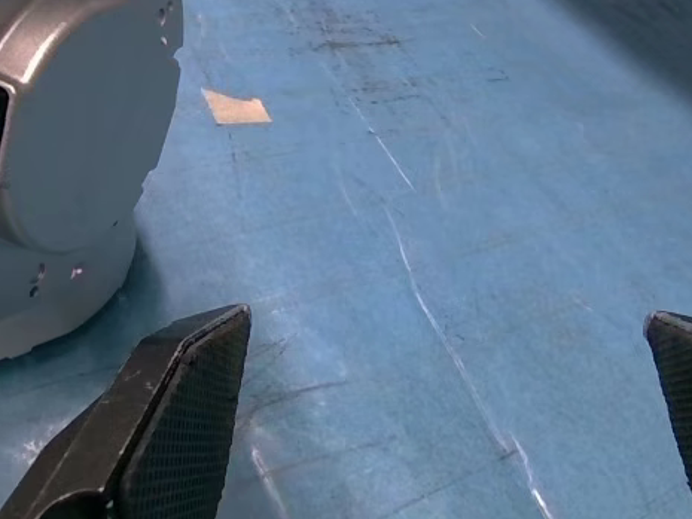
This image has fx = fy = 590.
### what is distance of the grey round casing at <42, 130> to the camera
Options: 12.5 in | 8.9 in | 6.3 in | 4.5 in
4.5 in

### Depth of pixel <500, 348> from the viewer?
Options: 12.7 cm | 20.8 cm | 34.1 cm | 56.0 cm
20.8 cm

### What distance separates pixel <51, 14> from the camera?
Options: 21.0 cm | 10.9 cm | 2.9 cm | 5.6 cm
10.9 cm

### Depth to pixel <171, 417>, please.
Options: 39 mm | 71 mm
71 mm

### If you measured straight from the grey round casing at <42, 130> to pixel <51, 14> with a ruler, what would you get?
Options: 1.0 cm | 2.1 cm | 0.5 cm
2.1 cm

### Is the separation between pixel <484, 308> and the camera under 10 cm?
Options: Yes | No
No

